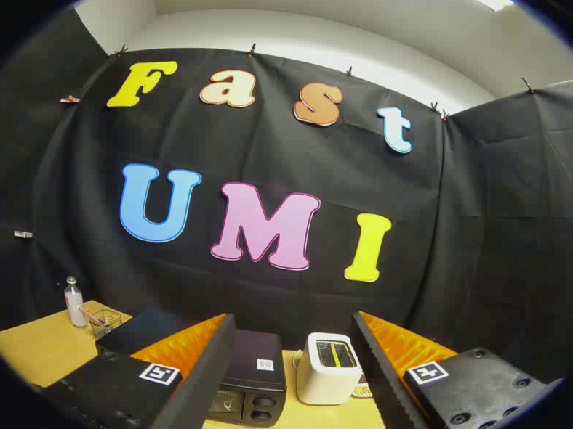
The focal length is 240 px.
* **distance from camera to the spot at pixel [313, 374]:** 14.4 in
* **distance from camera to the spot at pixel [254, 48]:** 37.8 in
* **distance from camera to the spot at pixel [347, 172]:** 36.0 in
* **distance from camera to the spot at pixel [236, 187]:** 32.6 in
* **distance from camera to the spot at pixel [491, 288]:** 25.0 in
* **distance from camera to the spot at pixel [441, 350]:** 2.9 in
